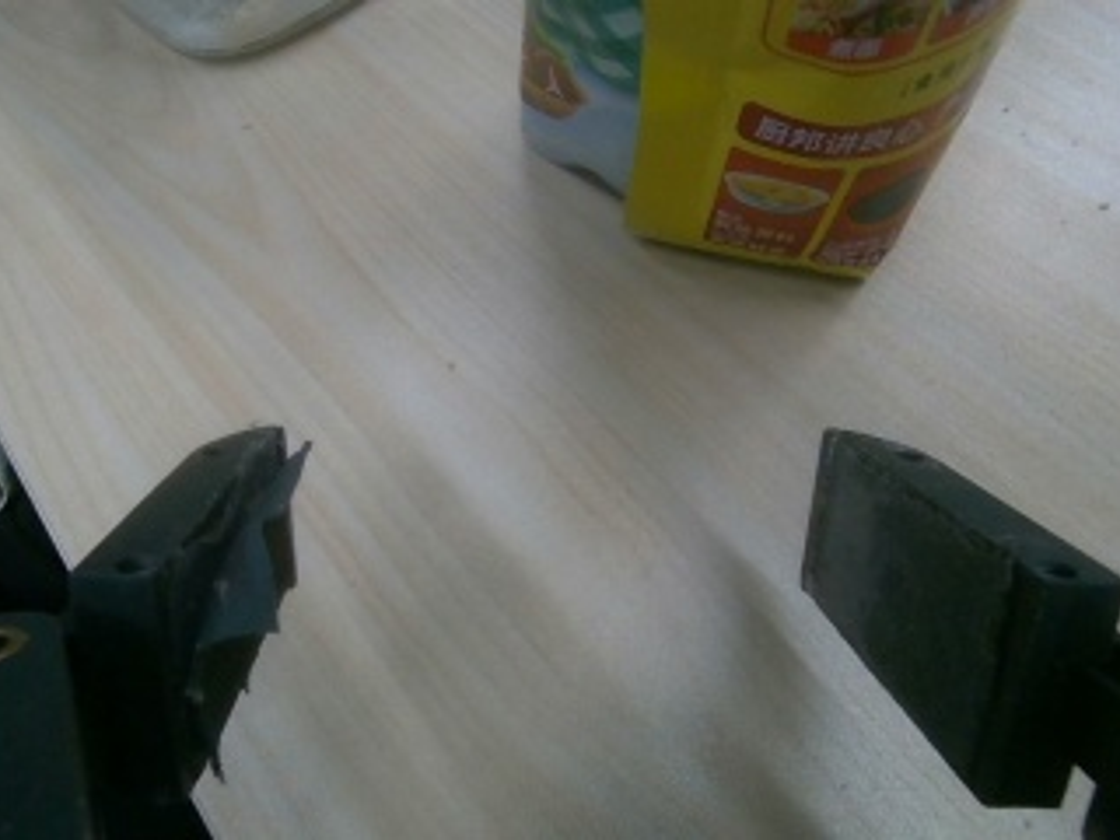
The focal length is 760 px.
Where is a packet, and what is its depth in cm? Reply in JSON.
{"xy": [761, 113], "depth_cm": 10.2}
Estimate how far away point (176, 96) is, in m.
0.181
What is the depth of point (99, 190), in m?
0.169
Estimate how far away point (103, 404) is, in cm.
14.3
